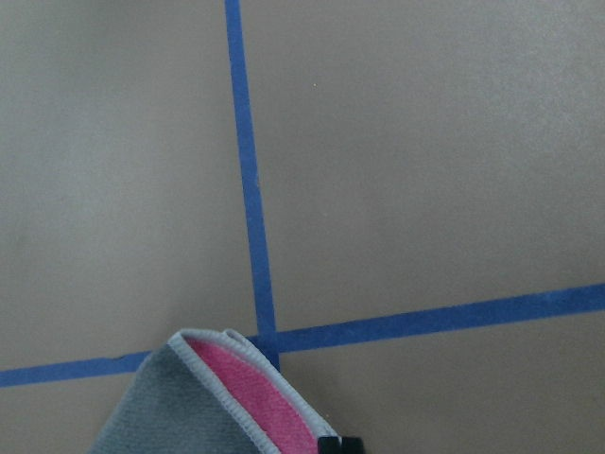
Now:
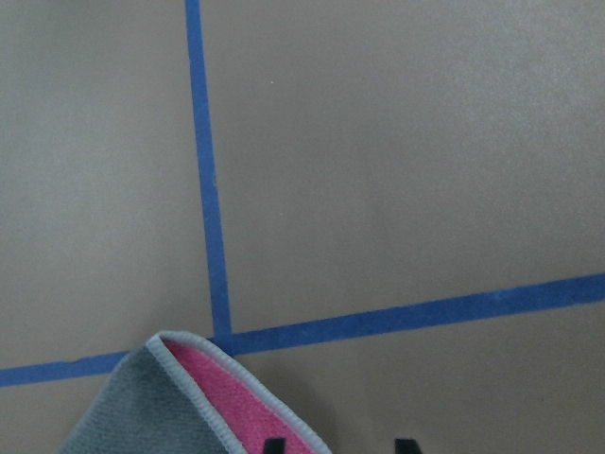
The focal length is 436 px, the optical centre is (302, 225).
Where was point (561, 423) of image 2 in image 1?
out of view
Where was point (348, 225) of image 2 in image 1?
[394, 226]
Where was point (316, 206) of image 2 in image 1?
[361, 207]
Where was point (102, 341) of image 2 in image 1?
[144, 339]
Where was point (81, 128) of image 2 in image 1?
[121, 128]
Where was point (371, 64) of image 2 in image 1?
[416, 67]
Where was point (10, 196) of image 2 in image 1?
[50, 195]
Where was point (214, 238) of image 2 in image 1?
[257, 238]
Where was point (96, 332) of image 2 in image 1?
[138, 329]
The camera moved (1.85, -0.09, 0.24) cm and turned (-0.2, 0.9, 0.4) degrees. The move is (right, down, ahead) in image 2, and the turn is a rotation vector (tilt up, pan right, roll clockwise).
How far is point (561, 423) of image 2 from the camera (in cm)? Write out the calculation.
Same point in image 1: out of view, so can't triangulate
Estimated depth ≈ 15.7 cm
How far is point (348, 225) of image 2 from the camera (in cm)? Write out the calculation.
Same point in image 1: (394, 226)
Lens distortion: small
Corrected for the turn = (394, 226) rotated by (0.2, -0.9, -0.4) degrees = (387, 224)
Parallax in x = 387 - 348 = 39 px
Pixels from centre = 387 - 302 = 85 px
Depth = (focal length * move right - pixels from centre * move ahead) / parallax = (436 * 1.85 - 85 * 0.24) / 39 = (806.6 - 20.4) / 39 = 786.2 / 39 = 20.2 cm
